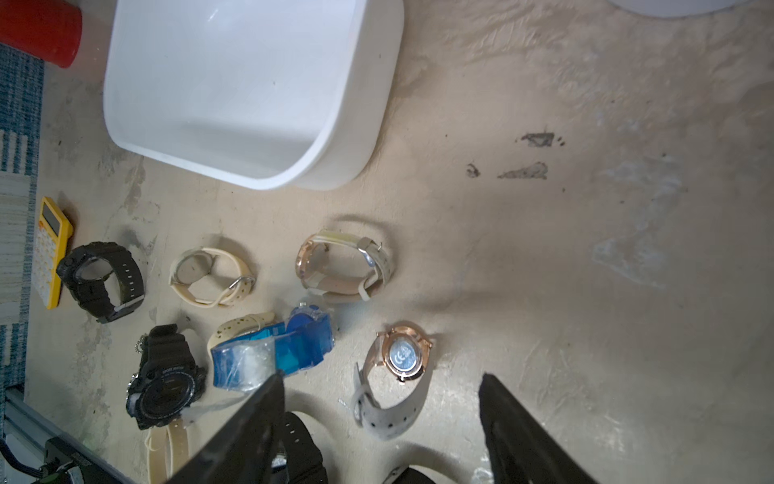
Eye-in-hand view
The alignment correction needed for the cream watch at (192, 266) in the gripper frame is 0.18 metres left and 0.04 metres down.
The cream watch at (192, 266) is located 0.23 metres from the end effector's fingertips.
